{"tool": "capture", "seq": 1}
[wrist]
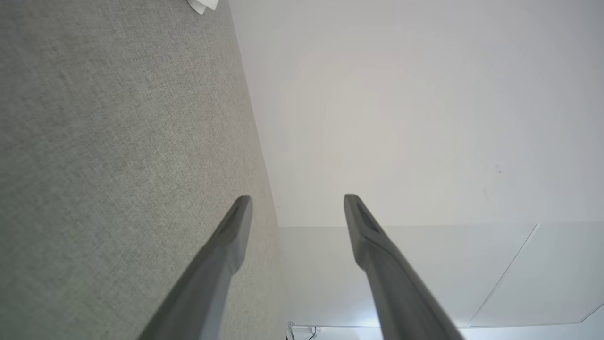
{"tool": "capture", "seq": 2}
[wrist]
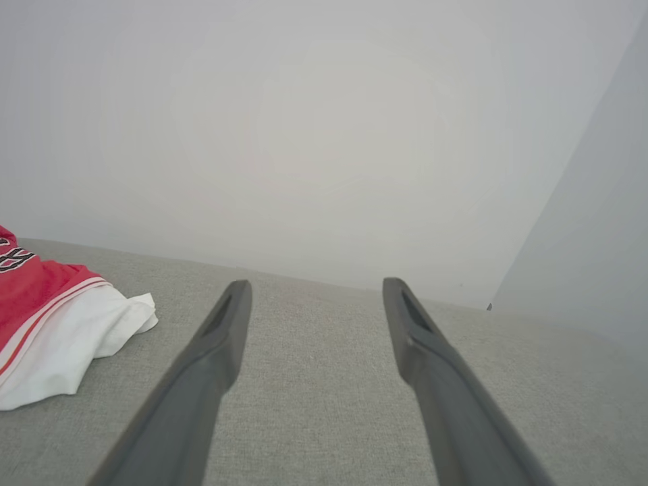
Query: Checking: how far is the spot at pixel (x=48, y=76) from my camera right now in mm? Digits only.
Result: 475
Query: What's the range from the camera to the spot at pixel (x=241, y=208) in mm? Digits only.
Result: 599
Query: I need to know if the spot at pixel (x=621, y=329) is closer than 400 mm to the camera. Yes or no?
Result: no
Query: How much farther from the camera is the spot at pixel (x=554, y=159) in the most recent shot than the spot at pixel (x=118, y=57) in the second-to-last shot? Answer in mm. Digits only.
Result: 527
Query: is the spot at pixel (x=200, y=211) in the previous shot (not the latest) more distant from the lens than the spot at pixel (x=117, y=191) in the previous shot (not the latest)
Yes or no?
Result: yes
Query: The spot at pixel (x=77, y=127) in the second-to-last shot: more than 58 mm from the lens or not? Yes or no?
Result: yes
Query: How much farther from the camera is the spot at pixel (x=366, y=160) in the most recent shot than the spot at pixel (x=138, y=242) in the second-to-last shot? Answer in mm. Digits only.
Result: 462
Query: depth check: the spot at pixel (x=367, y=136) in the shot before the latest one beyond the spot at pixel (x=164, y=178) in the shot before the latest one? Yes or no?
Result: yes
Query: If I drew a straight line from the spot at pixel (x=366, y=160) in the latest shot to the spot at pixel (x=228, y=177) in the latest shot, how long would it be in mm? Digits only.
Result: 245
